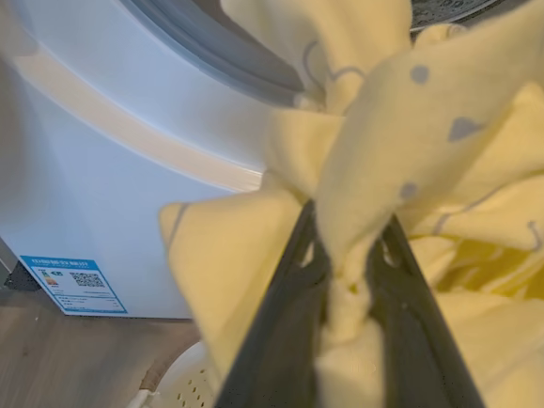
The spot at pixel [338, 187] lies at roughly 0.085 meters from the camera.
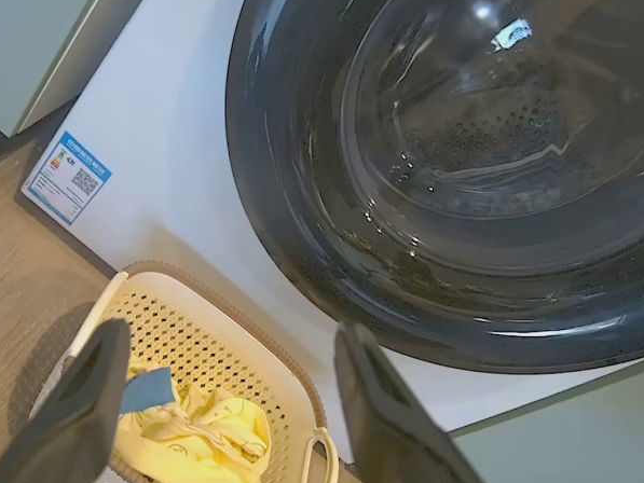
The spot at pixel [514, 360] lies at roughly 0.548 meters from the camera.
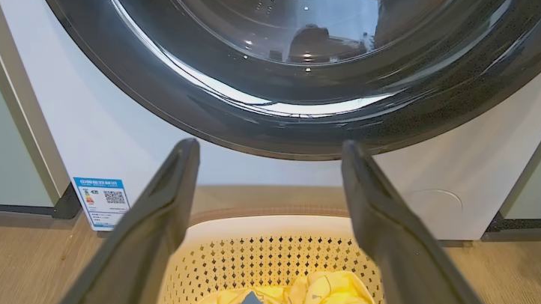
The spot at pixel [247, 32] lies at roughly 0.353 meters from the camera.
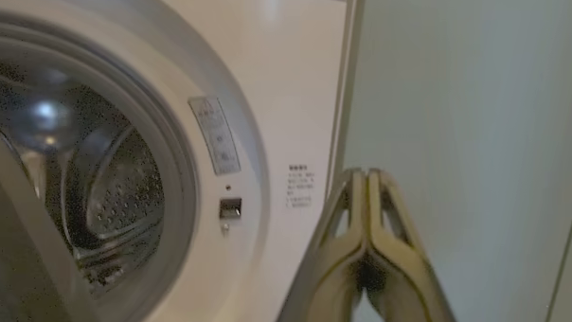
The spot at pixel [366, 24] lies at roughly 0.439 meters from the camera.
